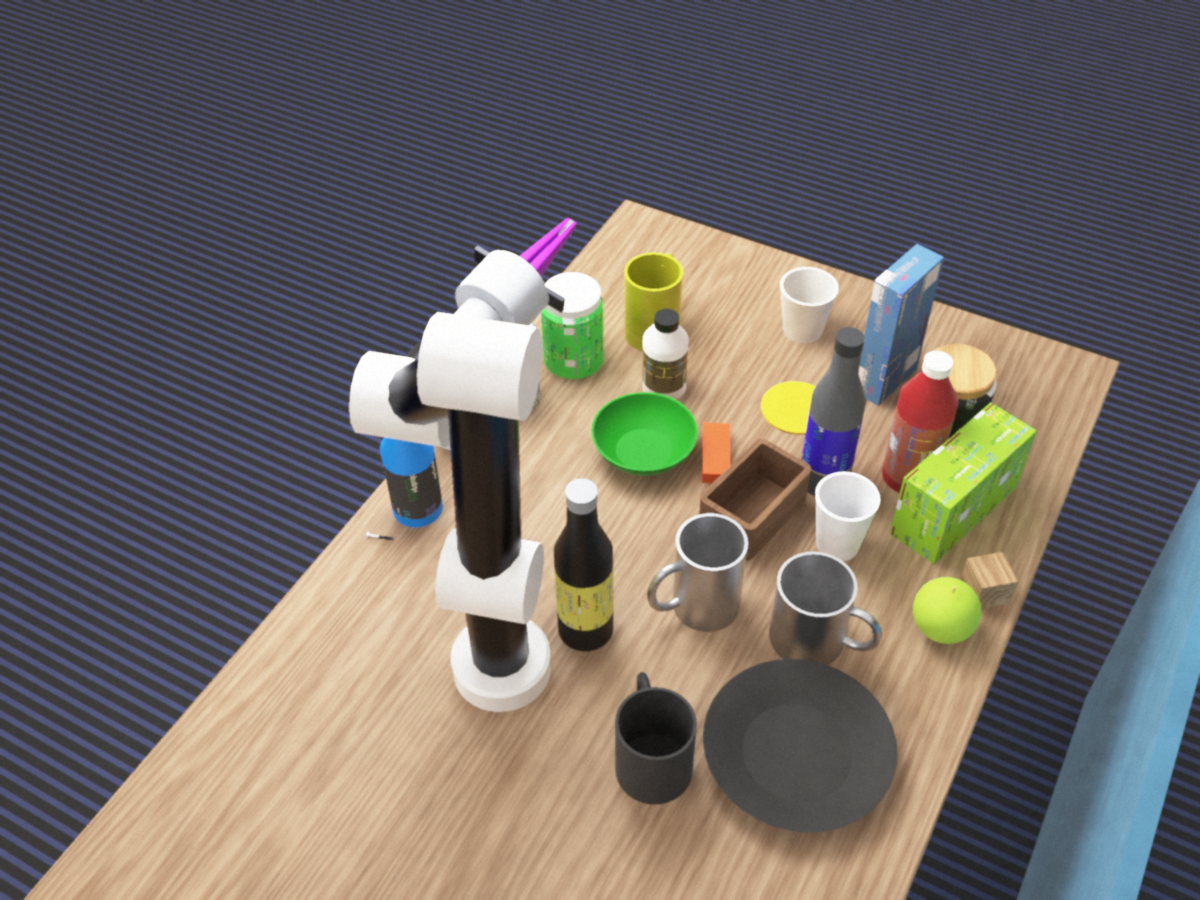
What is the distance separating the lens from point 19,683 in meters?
2.200

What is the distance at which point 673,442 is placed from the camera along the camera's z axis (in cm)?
156.4

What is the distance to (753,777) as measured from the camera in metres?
1.271

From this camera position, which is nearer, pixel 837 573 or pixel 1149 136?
pixel 837 573

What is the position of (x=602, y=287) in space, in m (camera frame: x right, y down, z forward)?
(0.003, -0.222, 1.764)

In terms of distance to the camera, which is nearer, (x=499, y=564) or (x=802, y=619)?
(x=499, y=564)

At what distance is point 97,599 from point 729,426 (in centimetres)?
133.0

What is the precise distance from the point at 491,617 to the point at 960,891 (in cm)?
109.3

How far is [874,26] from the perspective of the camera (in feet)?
11.742

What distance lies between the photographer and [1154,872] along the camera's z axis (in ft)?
6.428

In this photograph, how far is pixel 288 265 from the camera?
292.4 cm

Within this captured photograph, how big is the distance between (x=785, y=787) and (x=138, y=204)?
7.887 ft

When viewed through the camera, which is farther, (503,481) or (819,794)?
(819,794)

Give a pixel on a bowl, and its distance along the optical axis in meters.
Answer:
[644,433], 1.577 meters

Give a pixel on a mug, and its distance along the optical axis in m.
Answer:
[654, 735], 1.303 m

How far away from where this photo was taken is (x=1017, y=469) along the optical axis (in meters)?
1.477

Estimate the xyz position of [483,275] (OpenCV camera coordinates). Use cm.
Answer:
(-11.3, -16.9, 124.9)

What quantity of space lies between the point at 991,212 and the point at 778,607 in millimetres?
1990

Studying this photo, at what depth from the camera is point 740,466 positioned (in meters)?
1.477
